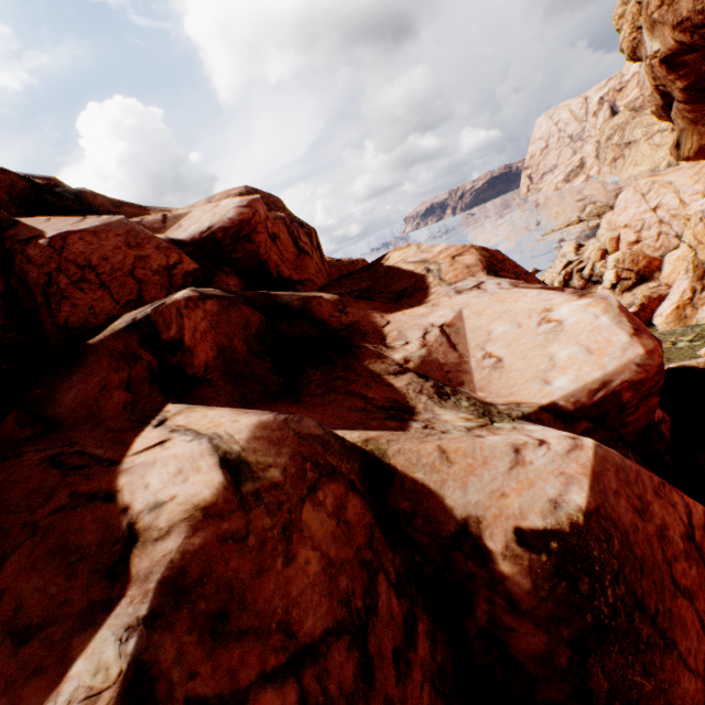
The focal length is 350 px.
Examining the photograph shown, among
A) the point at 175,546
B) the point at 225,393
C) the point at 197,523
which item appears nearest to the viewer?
the point at 175,546

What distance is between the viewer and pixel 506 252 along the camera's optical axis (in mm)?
78000

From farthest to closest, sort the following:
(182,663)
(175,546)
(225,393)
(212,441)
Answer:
(225,393), (212,441), (175,546), (182,663)

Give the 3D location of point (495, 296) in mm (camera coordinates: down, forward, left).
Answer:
(-2054, 13016, -5267)

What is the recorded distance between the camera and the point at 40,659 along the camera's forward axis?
11.0 ft

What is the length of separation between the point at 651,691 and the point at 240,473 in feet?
22.4

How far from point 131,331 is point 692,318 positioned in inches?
1452

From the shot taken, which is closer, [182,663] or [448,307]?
[182,663]

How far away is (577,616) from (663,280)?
36191 millimetres

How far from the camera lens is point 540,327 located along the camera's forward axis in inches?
432

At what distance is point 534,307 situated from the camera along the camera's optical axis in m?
11.6

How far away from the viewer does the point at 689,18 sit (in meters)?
18.5

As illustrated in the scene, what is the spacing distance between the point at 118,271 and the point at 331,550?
38.2ft

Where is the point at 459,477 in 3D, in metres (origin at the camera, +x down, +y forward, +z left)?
(2.29, 6.45, -1.96)

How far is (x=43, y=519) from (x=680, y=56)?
1322 inches

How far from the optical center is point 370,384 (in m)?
9.93

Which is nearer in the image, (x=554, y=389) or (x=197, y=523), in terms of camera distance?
(x=197, y=523)

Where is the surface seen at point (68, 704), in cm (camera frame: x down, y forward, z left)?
(297, 298, 240)

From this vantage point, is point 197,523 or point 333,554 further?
point 333,554

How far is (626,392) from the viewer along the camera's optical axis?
29.9ft

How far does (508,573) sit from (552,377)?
5981 mm

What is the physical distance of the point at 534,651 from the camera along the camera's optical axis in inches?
208

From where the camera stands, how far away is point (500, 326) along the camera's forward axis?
1176cm
